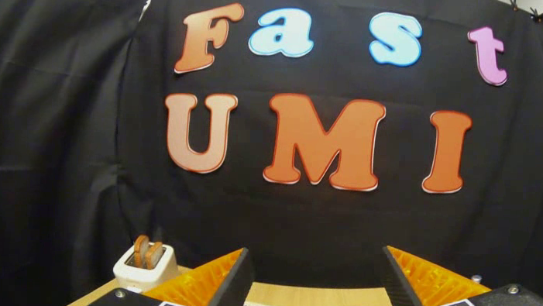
100 cm — is the spot at [273, 149] closer than that to the camera?
Answer:
Yes.
100 cm — is the spot at [466, 119] closer than that to the camera?
Answer:
Yes.
70 cm — is the spot at [130, 88] closer than that to the camera?
Answer:
No.
90 cm — is the spot at [367, 305] closer than that to the camera?
Answer:
Yes.
